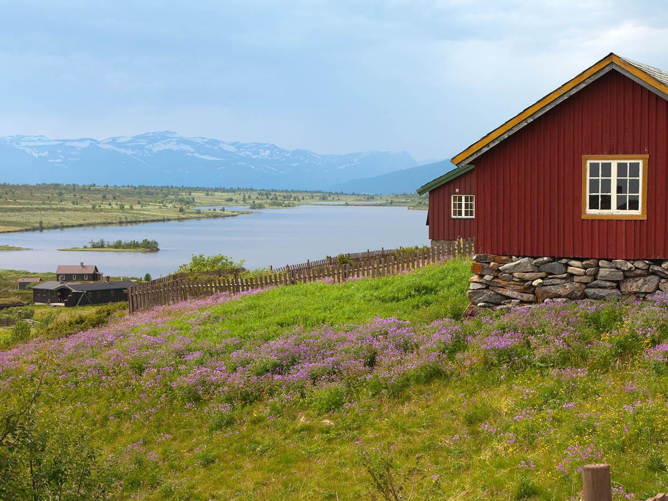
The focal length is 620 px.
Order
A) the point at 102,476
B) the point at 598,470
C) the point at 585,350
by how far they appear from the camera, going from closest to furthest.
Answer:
the point at 598,470, the point at 102,476, the point at 585,350

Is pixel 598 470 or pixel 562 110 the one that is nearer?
pixel 598 470

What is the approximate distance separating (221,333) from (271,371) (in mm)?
3942

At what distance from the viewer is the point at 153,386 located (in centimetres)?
1465

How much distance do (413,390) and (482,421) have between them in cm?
204

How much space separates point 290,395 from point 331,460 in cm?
280

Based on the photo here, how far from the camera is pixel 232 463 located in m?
11.0

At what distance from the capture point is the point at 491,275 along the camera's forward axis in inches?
619

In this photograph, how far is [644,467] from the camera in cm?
734

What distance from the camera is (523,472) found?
314 inches

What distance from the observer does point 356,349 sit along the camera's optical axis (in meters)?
14.1

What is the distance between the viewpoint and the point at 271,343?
15525 millimetres

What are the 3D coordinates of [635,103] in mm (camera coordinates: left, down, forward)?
(-6977, -3413, 14006)

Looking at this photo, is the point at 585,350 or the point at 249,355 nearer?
the point at 585,350

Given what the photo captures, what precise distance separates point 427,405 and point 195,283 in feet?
62.3

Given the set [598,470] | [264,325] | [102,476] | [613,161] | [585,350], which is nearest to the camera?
[598,470]

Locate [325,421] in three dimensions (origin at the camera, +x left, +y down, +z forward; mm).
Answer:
(153, 3200, 11671)

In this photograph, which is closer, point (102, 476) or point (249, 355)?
point (102, 476)

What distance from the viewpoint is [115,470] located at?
31.4 feet

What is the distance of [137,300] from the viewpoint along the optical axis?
2989 cm

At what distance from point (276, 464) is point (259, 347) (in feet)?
17.5

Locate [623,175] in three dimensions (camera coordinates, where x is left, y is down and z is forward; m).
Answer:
(-6.83, -1.77, 14.28)

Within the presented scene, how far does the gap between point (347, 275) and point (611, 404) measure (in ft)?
57.3
